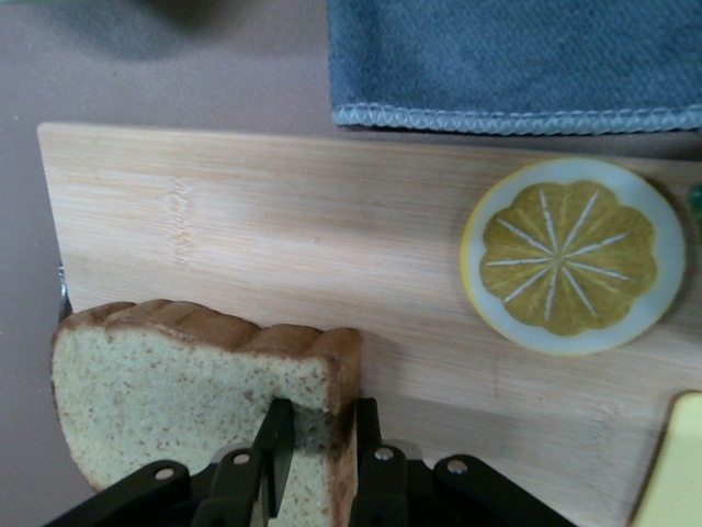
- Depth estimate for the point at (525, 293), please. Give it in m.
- 0.127 m from the camera.
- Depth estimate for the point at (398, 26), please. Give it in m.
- 0.127 m from the camera.
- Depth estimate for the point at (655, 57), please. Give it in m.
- 0.110 m from the camera.
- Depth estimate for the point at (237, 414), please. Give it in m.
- 0.162 m from the camera.
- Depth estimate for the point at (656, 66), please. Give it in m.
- 0.111 m from the camera.
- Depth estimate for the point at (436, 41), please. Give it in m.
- 0.126 m from the camera.
